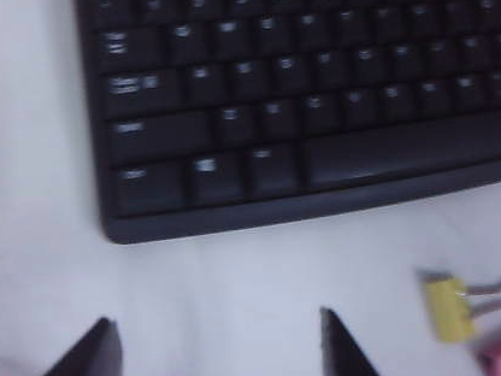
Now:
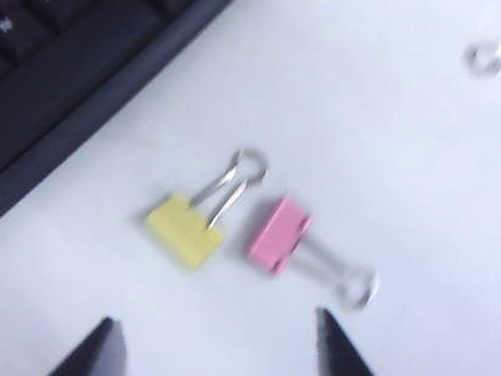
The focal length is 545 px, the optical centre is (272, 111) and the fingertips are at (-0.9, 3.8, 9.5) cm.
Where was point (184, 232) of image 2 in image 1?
[447, 310]
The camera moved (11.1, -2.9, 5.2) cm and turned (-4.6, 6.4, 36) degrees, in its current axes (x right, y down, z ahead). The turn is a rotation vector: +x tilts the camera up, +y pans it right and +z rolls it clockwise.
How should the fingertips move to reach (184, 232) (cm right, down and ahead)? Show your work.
Match in image 1: (447, 310)
Lens distortion: small
Without the rotation = (447, 310) rotated by (4.6, -6.4, -36) degrees = (448, 144)
Parallax in x = 448 - 184 = 264 px
Pixels from centre = 448 - 272 = 176 px
Depth = (focal length · move right - pixels from centre · move ahead) / parallax = (545 · 11.1 - 176 · 5.2) / 264 = (6049.5 - 915.2) / 264 = 5134.3 / 264 = 19.4 cm
Right of the camera = (x - centre x) · depth / focal length = (184 - 272) · 19.4 / 545 = -3.1 cm
Down from the camera = (y - centre y) · depth / focal length = (232 - 111) · 19.4 / 545 = 4.3 cm
From the fingertips = (right, down, depth) - fingertips = (-3.1, 4.3, 19.4) - (-0.9, 3.8, 9.5) = (-2.2, 0.5, 9.9) cm
Between the fingers? no
